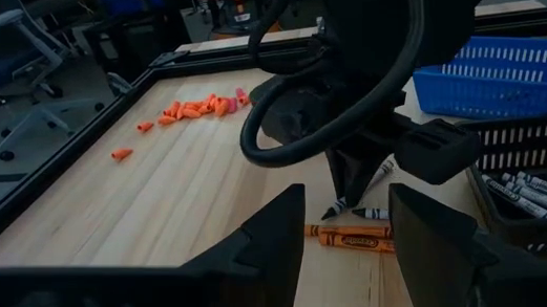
> To get the white-and-black crayon at (538,184) more centred, should the arm rotate the camera a bit left?
no
> Where should a robot be, left or right of the white-and-black crayon at (538,184), to push it away from the side edge of the picture it's nearest?
right
